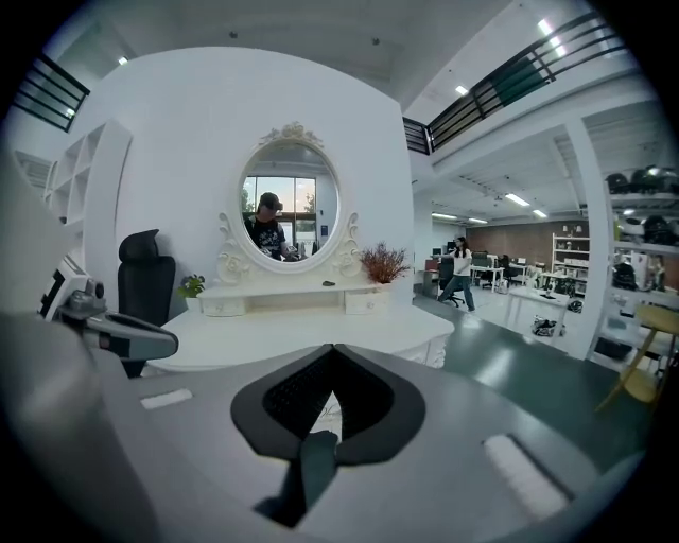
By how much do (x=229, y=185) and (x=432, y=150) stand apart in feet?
11.654

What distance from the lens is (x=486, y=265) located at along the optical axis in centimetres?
353.8

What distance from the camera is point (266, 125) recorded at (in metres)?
0.582

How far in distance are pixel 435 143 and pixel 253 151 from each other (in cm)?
348.9

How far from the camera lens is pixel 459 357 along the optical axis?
133.5cm

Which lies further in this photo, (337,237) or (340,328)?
(337,237)

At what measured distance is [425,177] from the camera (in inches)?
99.97

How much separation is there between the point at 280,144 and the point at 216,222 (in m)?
0.453

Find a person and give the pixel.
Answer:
[463, 275]

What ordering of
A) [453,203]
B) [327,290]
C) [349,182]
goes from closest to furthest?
[327,290] → [349,182] → [453,203]

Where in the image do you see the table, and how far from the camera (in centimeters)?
[309,327], 48.4 centimeters

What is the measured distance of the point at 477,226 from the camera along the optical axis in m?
4.091

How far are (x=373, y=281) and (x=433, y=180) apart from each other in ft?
10.289

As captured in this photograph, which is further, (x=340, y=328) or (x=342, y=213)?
(x=342, y=213)

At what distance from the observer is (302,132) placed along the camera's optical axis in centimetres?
59.7

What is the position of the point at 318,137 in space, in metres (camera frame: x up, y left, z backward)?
(0.622, 0.095, -0.639)

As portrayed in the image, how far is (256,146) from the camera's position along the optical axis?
22.29 inches

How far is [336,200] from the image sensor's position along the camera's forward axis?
730 millimetres

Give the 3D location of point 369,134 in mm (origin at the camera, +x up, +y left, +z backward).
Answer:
(734, -170, -723)
